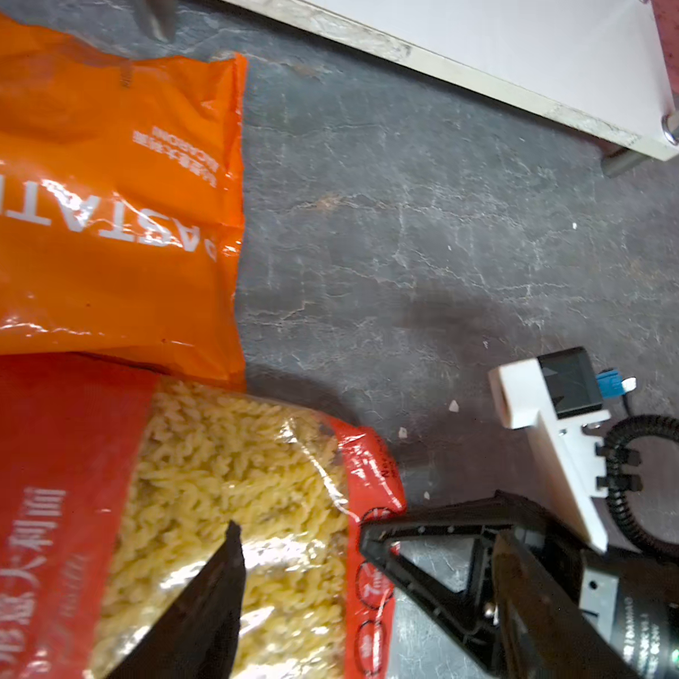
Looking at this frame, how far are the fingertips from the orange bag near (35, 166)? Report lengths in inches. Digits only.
7.3
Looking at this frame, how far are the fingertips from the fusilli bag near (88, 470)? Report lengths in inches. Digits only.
5.1
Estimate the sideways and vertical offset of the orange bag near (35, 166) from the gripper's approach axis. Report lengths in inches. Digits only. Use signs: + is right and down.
-5.2, -3.0
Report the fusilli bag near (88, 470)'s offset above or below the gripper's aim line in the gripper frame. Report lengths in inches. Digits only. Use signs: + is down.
1.1
